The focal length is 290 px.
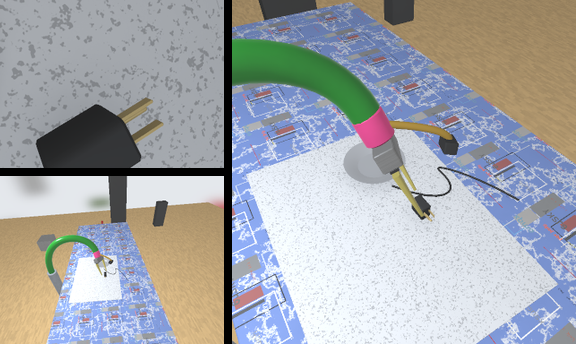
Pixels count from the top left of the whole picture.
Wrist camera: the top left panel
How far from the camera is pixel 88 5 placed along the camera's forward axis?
0.147 meters

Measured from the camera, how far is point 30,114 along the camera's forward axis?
5.65 inches

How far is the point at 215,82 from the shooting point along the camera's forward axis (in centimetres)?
17.9

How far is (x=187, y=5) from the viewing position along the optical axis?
0.166 meters

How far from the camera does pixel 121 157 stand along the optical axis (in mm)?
122

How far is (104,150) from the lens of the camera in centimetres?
11.9

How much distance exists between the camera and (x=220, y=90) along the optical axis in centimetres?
18.2
